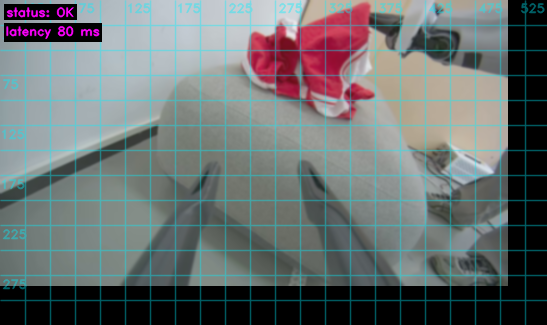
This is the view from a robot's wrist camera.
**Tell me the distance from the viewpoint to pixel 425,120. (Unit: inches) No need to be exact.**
53 in

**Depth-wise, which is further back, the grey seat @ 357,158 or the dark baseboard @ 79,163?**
The dark baseboard

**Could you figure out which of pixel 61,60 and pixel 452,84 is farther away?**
Pixel 452,84

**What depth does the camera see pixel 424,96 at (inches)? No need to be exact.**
50 in

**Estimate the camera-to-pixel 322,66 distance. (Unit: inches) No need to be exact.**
14 in

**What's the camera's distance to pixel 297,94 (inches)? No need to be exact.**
15 in

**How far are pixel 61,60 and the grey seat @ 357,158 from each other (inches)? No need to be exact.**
23 in

